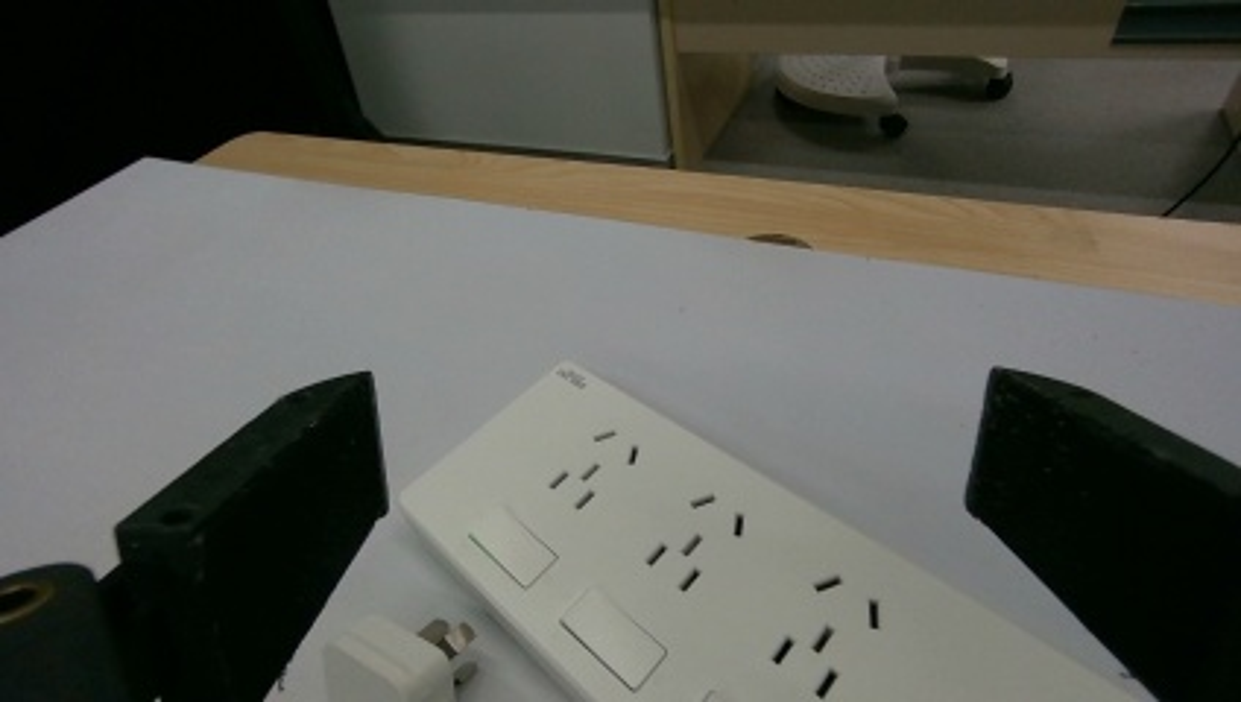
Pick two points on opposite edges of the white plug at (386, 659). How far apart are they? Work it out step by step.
Real span ≈ 3.5 cm
Endpoints: (326, 659), (452, 659)
Span in pixels = 452 − 326 = 126 px
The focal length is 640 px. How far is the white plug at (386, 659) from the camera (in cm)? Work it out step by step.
Distance from the camera = focal length × real span ÷ span in pixels = 640 × 3.5 ÷ 126 = 17.8 cm
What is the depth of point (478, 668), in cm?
19.8
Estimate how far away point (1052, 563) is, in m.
0.08
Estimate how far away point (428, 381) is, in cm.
29.6
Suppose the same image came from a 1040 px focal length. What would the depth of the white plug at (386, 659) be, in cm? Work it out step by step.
Distance from the camera = focal length × real span ÷ span in pixels = 1040 × 3.5 ÷ 126 = 28.9 cm
